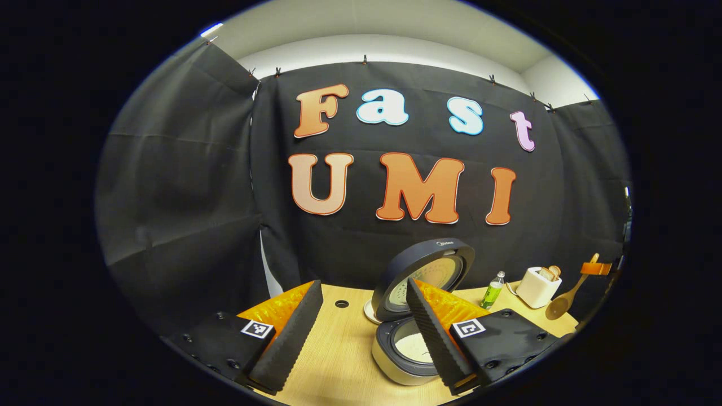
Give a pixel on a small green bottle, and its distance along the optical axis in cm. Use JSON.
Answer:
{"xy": [493, 288], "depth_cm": 48.9}

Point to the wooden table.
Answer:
[338,361]

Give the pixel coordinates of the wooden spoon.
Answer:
[557,308]

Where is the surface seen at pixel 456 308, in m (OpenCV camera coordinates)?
(0.060, 0.074, 0.086)

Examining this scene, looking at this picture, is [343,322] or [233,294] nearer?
[343,322]

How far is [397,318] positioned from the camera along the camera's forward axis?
1.170ft

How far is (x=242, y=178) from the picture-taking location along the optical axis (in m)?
0.756

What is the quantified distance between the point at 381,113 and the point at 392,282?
2.483 feet

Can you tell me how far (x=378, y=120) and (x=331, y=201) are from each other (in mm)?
464

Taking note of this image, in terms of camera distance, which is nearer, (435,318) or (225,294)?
(435,318)

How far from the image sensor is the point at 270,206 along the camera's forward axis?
880mm

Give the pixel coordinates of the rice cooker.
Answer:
[407,352]

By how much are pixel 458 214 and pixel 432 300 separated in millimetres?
726

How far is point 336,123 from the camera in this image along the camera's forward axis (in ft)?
2.427

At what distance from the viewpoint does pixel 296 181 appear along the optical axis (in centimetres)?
82.1

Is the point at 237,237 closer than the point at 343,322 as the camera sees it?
No

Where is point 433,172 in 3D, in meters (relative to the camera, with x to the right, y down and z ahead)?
(0.299, -0.163, 0.703)

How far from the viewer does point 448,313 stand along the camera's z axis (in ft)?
0.271

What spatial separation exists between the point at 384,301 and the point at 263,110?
3.702 feet

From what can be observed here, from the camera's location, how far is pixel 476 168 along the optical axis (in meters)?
0.681

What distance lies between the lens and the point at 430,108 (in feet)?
2.210
